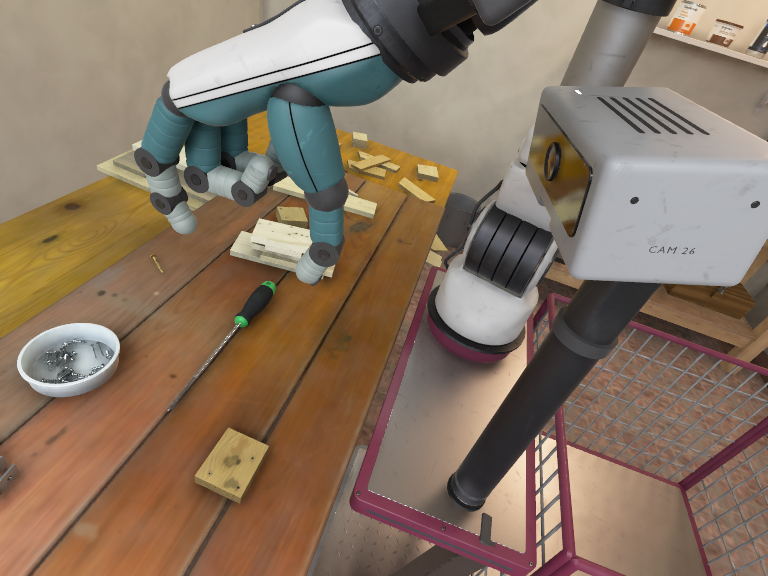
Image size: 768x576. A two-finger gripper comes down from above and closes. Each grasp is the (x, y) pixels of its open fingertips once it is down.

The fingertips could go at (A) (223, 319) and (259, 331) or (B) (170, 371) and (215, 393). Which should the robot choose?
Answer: A

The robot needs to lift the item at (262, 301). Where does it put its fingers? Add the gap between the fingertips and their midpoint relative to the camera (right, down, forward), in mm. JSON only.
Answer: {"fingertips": [[233, 312], [260, 324]], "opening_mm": 44, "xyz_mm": [-198, 44, 619]}

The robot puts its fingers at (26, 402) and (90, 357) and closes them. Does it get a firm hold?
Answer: Yes

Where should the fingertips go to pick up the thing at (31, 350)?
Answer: [[6, 376], [91, 356]]

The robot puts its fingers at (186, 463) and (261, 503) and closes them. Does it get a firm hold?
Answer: Yes

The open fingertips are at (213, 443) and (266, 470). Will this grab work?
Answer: Yes

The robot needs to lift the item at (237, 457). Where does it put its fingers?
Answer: [[202, 452], [265, 479]]

